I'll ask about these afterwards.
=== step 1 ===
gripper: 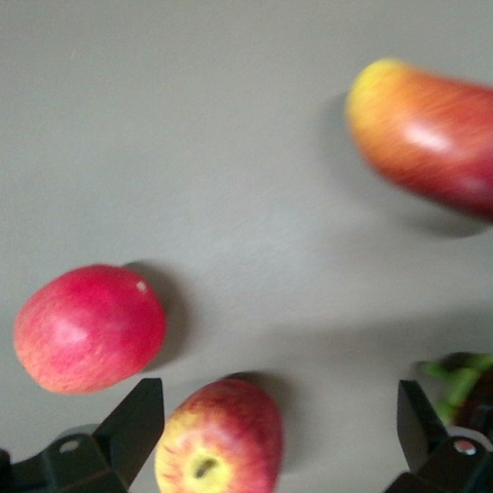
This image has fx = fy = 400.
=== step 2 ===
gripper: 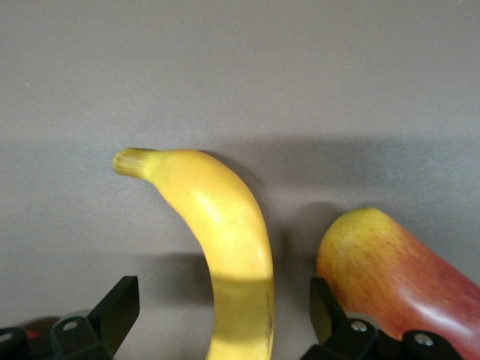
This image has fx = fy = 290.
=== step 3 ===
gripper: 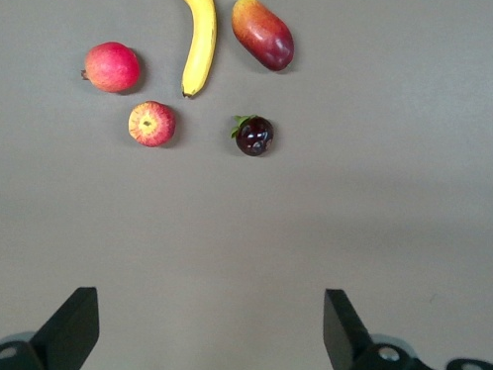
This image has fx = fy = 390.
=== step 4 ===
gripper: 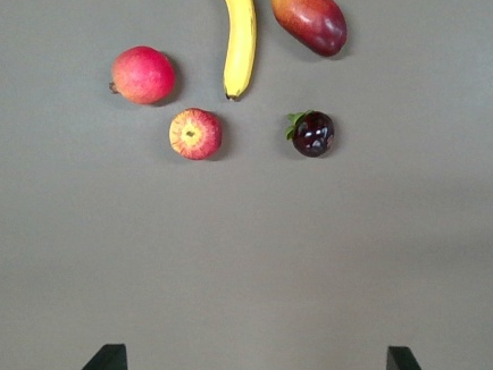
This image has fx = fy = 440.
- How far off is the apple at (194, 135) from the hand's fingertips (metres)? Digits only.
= 0.448
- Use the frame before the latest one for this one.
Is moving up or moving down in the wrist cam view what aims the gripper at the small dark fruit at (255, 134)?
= up
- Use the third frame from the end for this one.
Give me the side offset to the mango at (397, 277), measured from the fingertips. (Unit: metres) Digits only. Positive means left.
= -0.081
